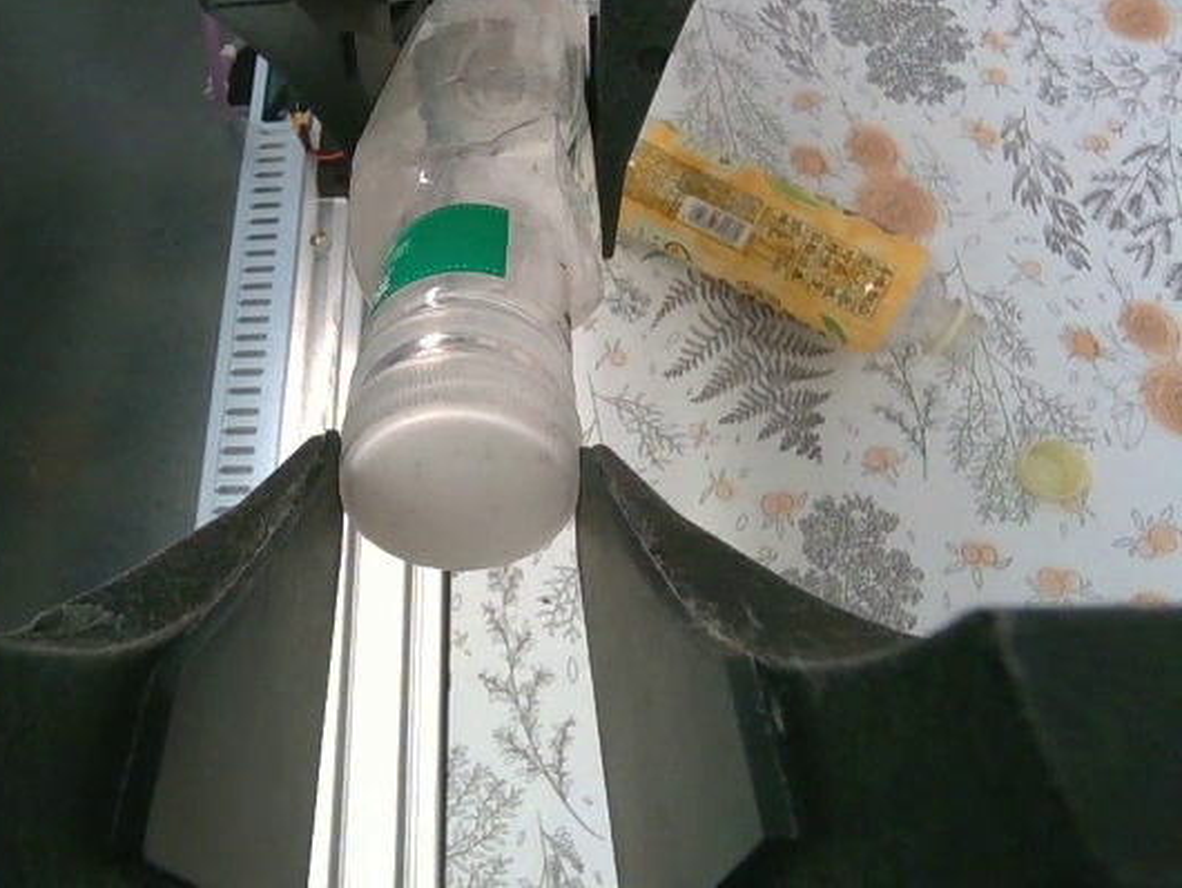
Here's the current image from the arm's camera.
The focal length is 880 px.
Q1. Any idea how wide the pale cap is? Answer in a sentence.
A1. I'd estimate 3.5 cm.

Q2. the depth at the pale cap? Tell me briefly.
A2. Close to 43.7 cm.

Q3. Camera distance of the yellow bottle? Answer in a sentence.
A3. It's about 43.6 cm away.

